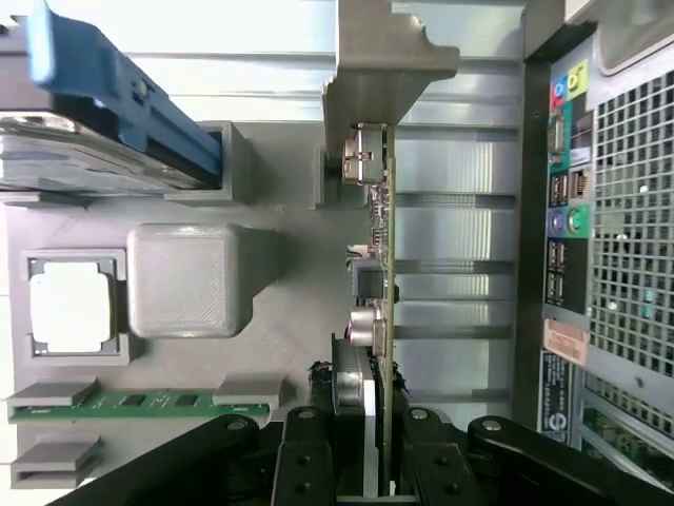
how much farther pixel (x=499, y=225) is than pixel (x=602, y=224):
2.5in.
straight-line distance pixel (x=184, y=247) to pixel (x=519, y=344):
8.0in.
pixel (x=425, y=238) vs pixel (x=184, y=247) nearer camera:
Pixel (x=184, y=247).
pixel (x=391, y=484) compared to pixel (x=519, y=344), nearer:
Pixel (x=391, y=484).
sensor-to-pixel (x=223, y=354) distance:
9.6in.
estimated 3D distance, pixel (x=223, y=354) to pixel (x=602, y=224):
8.2in.
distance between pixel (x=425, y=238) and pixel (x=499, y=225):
1.8in.
